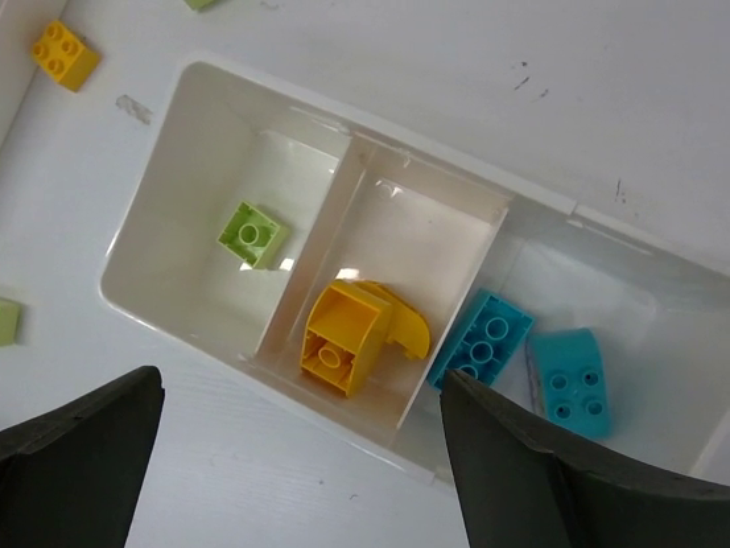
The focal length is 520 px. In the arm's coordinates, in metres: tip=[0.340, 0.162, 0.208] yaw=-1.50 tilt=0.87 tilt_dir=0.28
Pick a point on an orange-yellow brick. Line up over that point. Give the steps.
Orange-yellow brick: pixel (60, 52)
Spot straight below the gripper: (361, 345)
Gap right in the picture: about -0.217 m
Gap up in the picture: about 0.191 m
Picture right, in the arm's axes = (cos(yaw), sin(yaw)) = (cos(-1.50), sin(-1.50)) = (0.071, -0.997)
Picture up, in the arm's axes = (-sin(yaw), cos(yaw)) = (0.997, 0.071)
Move = gap right * picture right + gap up * picture up = -0.217 * (0.071, -0.997) + 0.191 * (0.997, 0.071) = (0.175, 0.230) m
Target = tip + move = (0.340, 0.162) + (0.175, 0.230) = (0.515, 0.392) m
Length of the move = sqrt(0.175^2 + 0.230^2) = 0.289 m
Already lined up (within 0.02 m)? 0.289 >= 0.02, so no
